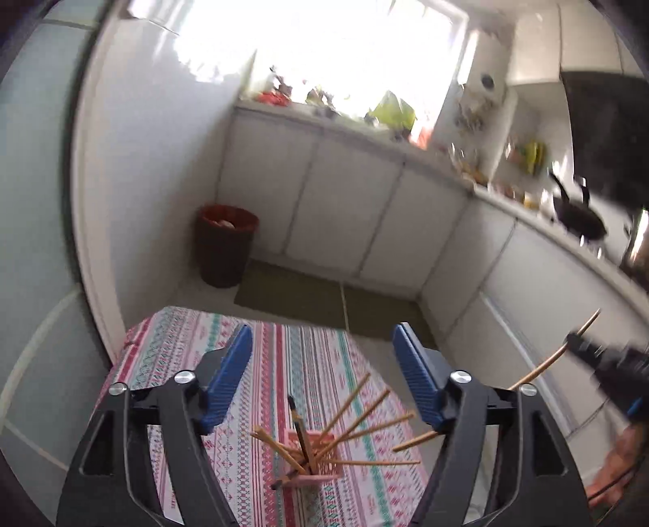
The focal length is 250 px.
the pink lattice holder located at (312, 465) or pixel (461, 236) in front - the pink lattice holder located at (312, 465)
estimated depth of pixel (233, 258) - 98.6 cm
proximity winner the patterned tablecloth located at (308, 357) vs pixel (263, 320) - the patterned tablecloth located at (308, 357)
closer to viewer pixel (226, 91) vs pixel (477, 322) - pixel (226, 91)
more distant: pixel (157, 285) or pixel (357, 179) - pixel (357, 179)
